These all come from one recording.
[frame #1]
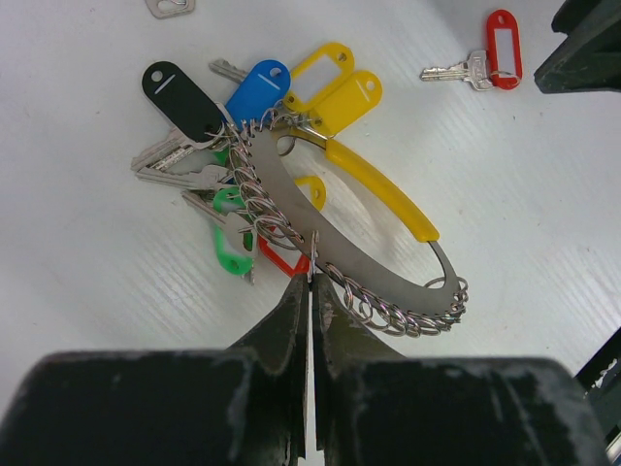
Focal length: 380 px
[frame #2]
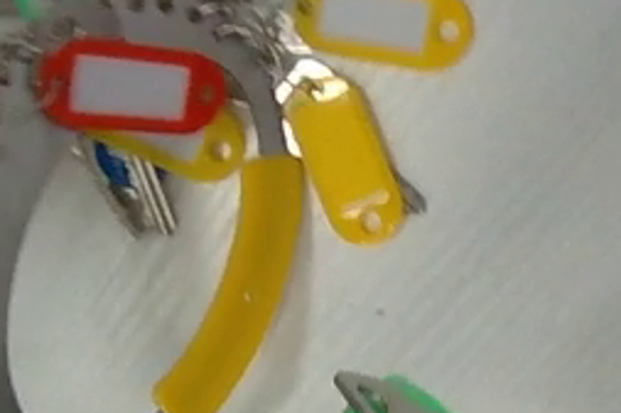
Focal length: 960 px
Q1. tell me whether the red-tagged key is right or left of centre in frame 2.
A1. left

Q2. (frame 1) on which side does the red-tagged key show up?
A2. right

